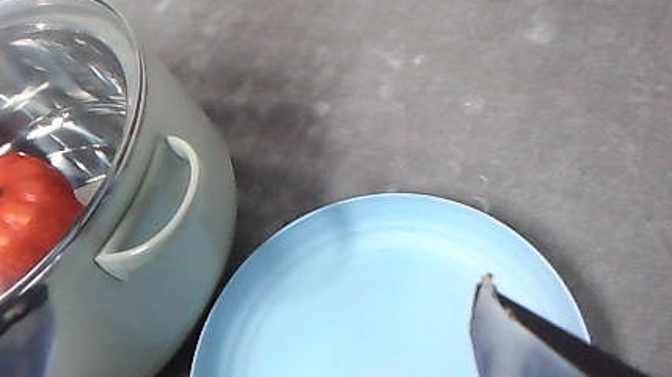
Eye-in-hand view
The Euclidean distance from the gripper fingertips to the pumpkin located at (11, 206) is 29.3 centimetres.
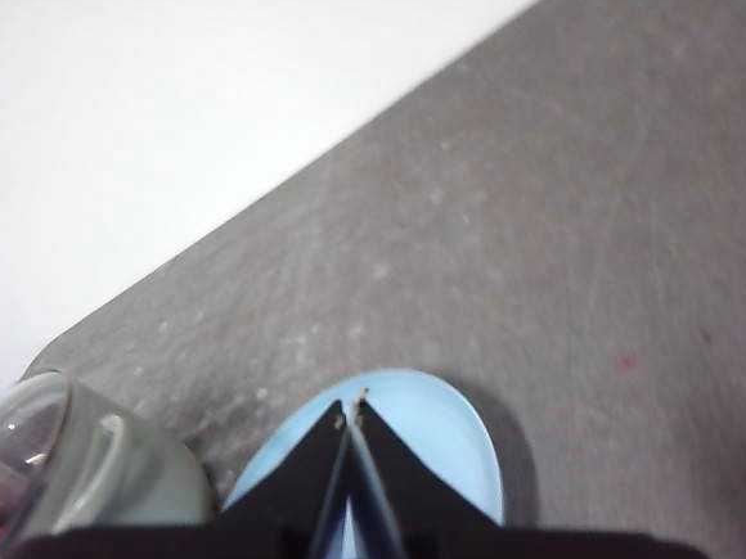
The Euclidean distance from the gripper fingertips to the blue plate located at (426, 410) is 22.0 centimetres.
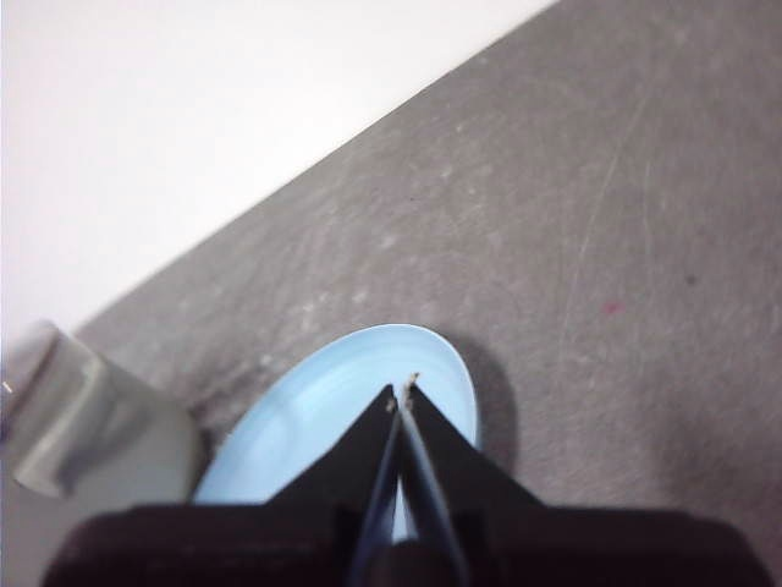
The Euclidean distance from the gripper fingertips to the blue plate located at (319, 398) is 24.2 centimetres.
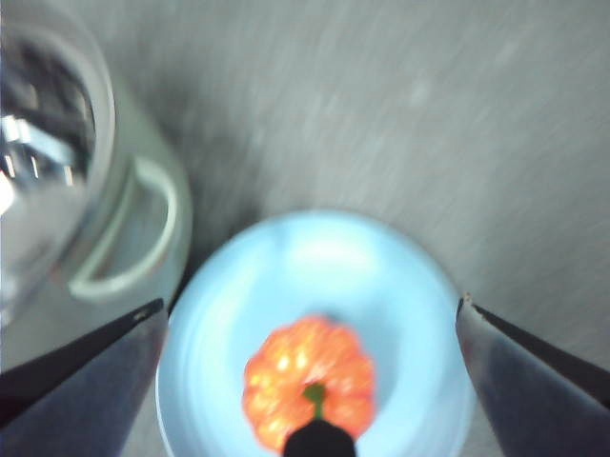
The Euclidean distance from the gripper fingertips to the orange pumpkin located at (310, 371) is 11.6 centimetres.
